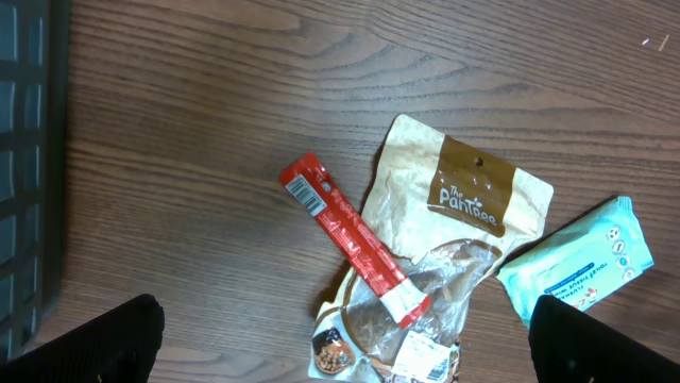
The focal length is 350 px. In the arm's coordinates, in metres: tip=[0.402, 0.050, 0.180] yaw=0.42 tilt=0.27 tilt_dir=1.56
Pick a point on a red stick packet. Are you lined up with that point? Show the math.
Red stick packet: pixel (305, 179)
Where the gripper would land: (314, 188)
Offset right in the image ≈ -0.007 m
Offset up in the image ≈ 0.007 m
Image right, in the arm's axes = (cos(yaw), sin(yaw)) = (cos(0.42), sin(0.42)) = (0.913, 0.408)
Image up, in the arm's axes = (-sin(yaw), cos(yaw)) = (-0.408, 0.913)
Move = offset right × image right + offset up × image up = -0.007 × (0.913, 0.408) + 0.007 × (-0.408, 0.913) = (-0.009, 0.004) m
Target = tip + move = (0.402, 0.050) + (-0.009, 0.004) = (0.393, 0.054) m
Length of the move = √((-0.009)² + 0.004²) = 0.010 m
Lined up (within 0.02 m)? 0.010 < 0.02, so yes
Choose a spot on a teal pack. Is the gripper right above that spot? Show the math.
Teal pack: pixel (593, 255)
Where the gripper would land: (314, 188)
Offset right in the image ≈ 0.239 m
Offset up in the image ≈ -0.060 m
Image right, in the arm's axes = (cos(yaw), sin(yaw)) = (cos(0.42), sin(0.42)) = (0.913, 0.408)
Image up, in the arm's axes = (-sin(yaw), cos(yaw)) = (-0.408, 0.913)
Move = offset right × image right + offset up × image up = 0.239 × (0.913, 0.408) + (-0.060) × (-0.408, 0.913) = (0.243, 0.043) m
Target = tip + move = (0.402, 0.050) + (0.243, 0.043) = (0.645, 0.093) m
Length of the move = √(0.243² + 0.043²) = 0.247 m
Lined up (within 0.02 m)? 0.247 ≥ 0.02, so no
